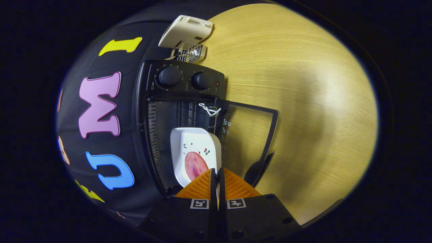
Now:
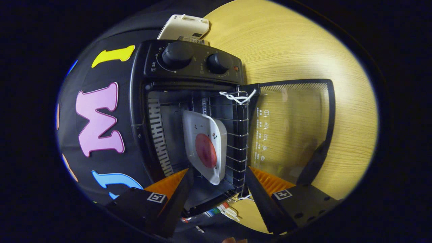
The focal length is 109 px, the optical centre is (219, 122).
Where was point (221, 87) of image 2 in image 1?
[202, 99]
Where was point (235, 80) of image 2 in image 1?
[213, 94]
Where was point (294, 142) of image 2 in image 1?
[248, 148]
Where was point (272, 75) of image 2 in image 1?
[245, 93]
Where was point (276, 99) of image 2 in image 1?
[243, 113]
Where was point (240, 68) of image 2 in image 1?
[221, 82]
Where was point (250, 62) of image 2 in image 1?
[233, 77]
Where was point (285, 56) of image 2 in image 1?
[262, 76]
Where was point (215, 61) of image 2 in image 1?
[197, 81]
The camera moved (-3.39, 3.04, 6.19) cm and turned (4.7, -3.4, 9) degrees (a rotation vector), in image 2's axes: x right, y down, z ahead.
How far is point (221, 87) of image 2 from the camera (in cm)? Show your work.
Match in image 1: (202, 99)
Lens distortion: too large to triangulate
Estimated depth ≈ 15.6 cm
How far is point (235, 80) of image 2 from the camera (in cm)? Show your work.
Match in image 1: (213, 94)
Lens distortion: too large to triangulate
Estimated depth ≈ 15.9 cm
